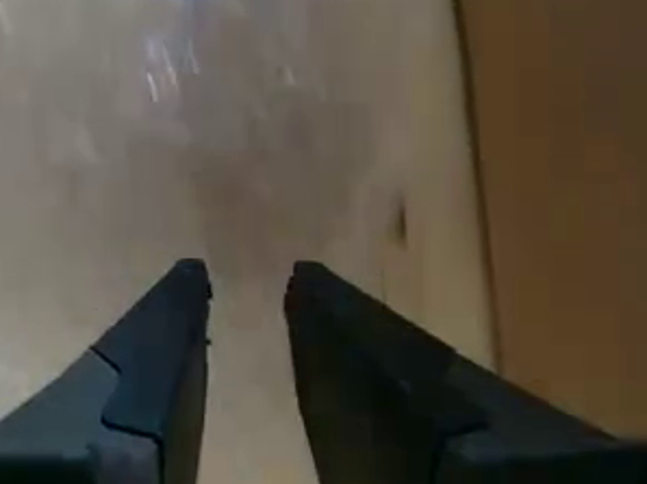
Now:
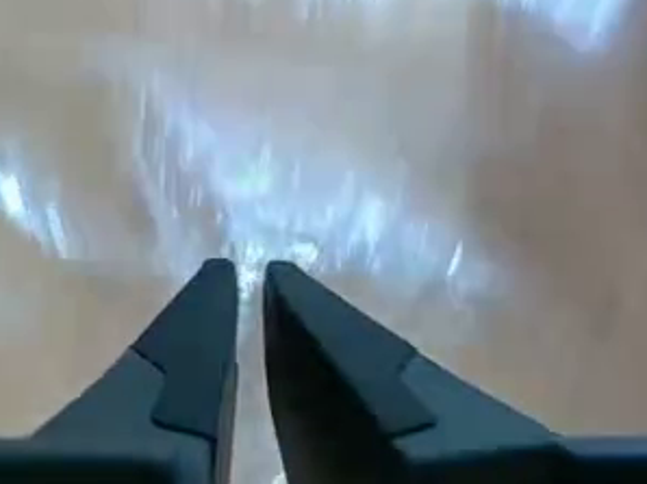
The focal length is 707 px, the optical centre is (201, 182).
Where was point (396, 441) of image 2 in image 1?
on the gripper
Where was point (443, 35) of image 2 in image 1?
out of view
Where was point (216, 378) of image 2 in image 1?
on the gripper
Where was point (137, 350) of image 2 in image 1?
on the gripper
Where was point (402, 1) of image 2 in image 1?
out of view
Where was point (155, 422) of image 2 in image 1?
on the gripper
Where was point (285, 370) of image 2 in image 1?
on the gripper
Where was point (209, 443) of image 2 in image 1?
on the gripper
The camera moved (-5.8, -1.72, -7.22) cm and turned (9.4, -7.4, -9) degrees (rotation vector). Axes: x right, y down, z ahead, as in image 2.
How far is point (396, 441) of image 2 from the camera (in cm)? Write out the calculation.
In image 1: it moves with the camera, so can't triangulate
Depth by eye ≈ 5.7 cm
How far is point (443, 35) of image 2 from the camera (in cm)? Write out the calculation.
In image 1: out of view, so can't triangulate
Depth by eye ≈ 19.3 cm
